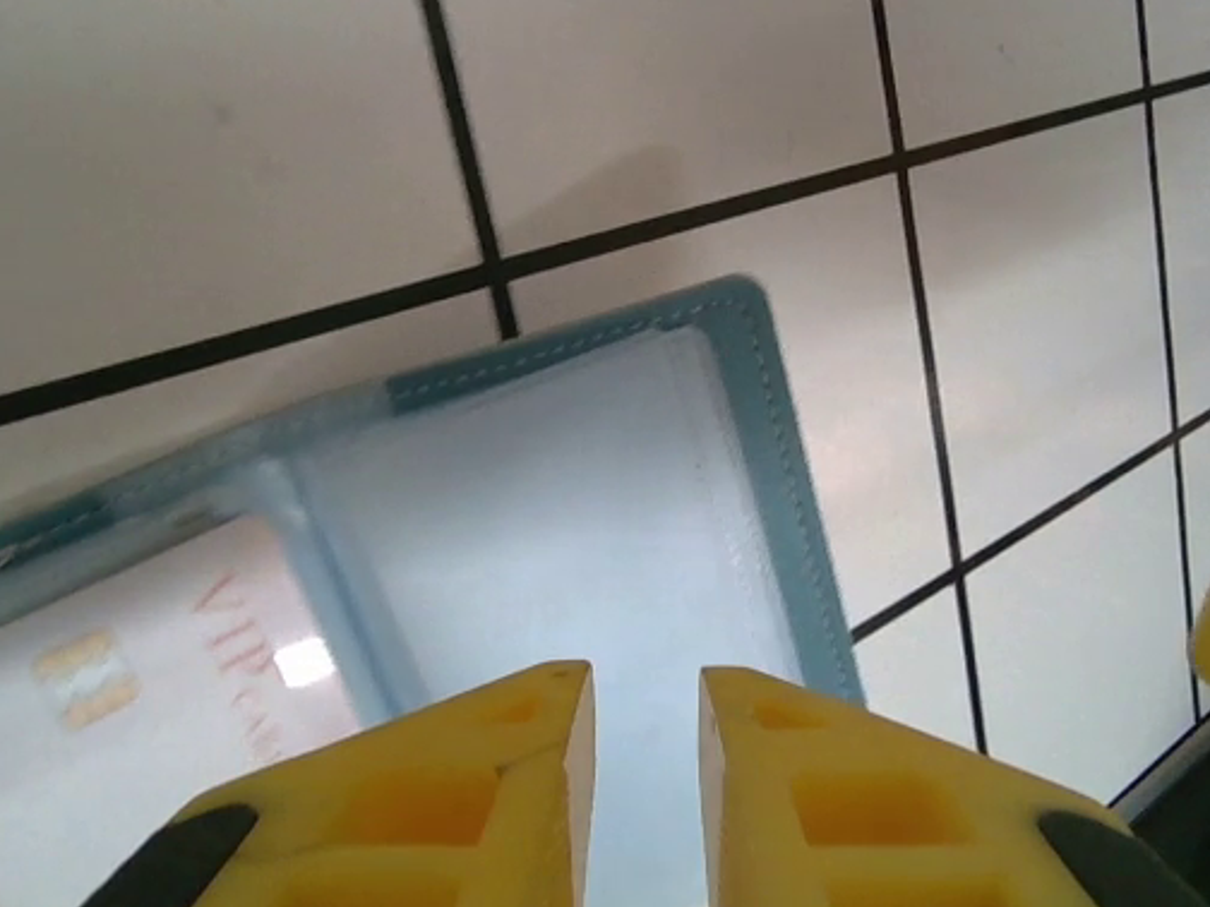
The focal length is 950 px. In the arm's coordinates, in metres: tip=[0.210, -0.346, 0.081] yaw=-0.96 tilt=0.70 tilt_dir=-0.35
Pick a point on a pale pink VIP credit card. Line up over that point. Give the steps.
Pale pink VIP credit card: pixel (32, 752)
Going straight down, the gripper lands at: (407, 554)
Offset right in the image: about -0.051 m
Offset up in the image: about -0.018 m
Image right, in the arm's axes = (cos(yaw), sin(yaw)) = (cos(-0.96), sin(-0.96)) = (0.574, -0.819)
Image up, in the arm's axes = (-sin(yaw), cos(yaw)) = (0.819, 0.574)
Move = offset right * image right + offset up * image up = -0.051 * (0.574, -0.819) + (-0.018) * (0.819, 0.574) = (-0.044, 0.031) m
Goal = tip + move = (0.210, -0.346) + (-0.044, 0.031) = (0.166, -0.315) m
Length of the move = sqrt((-0.044)^2 + 0.031^2) = 0.054 m
Already lined up (within 0.02 m)? 0.054 >= 0.02, so no
